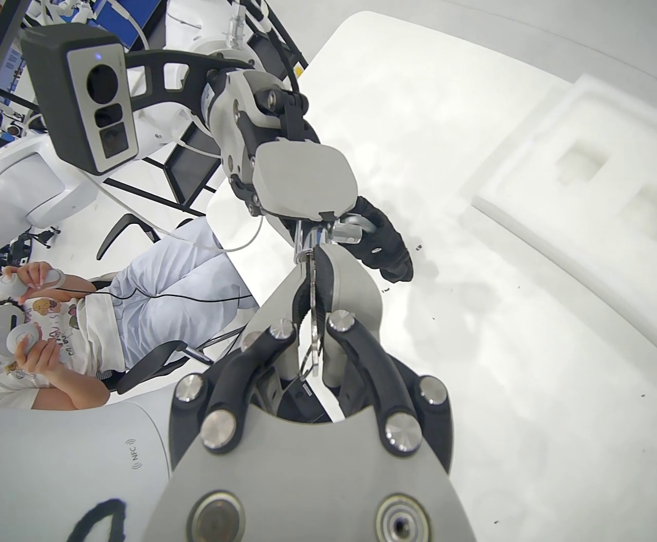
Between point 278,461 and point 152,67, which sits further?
point 152,67

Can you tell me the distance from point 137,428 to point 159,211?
2044 mm

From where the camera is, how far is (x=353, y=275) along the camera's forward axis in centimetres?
9.7

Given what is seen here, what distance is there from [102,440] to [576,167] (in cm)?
67.9

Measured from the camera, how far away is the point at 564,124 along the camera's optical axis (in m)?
0.28

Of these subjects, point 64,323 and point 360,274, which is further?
point 64,323

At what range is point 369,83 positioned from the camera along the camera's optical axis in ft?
1.52

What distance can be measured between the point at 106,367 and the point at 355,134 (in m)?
0.94

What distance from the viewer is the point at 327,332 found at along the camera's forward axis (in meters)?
0.08

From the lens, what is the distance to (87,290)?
2.507ft

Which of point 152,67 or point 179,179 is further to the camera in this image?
point 179,179

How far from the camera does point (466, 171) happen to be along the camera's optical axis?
1.177ft

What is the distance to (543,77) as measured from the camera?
1.055 feet

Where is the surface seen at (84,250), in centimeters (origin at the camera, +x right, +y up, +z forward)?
(-268.6, 10.7, 264.0)

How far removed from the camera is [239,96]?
0.476 ft

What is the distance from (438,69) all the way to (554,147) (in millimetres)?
243

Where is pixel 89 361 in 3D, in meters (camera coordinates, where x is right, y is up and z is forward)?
(-0.657, -0.290, 0.651)
